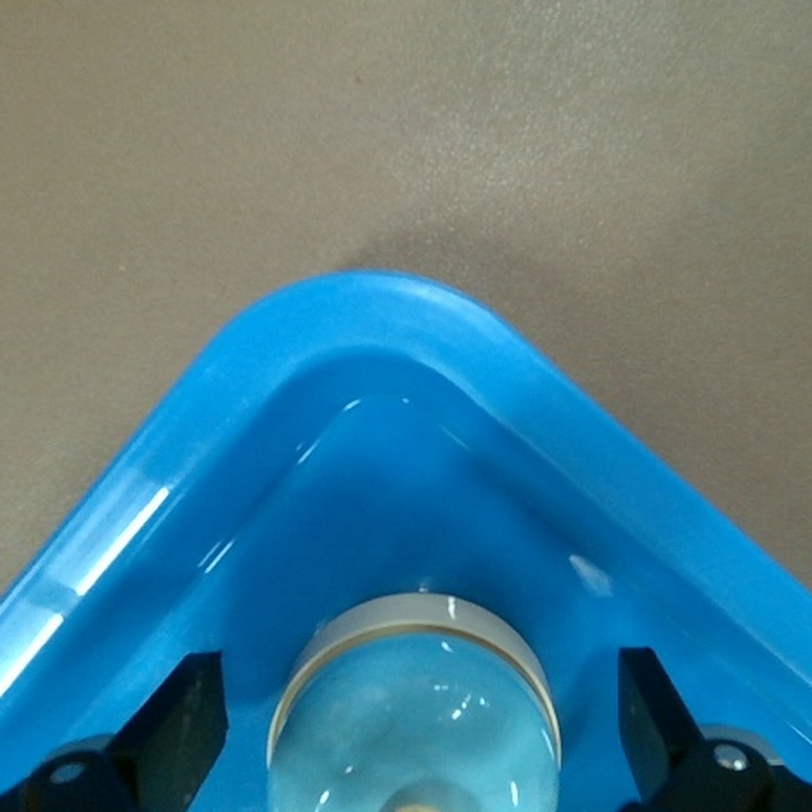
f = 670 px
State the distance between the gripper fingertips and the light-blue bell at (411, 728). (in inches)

Around 1.6in

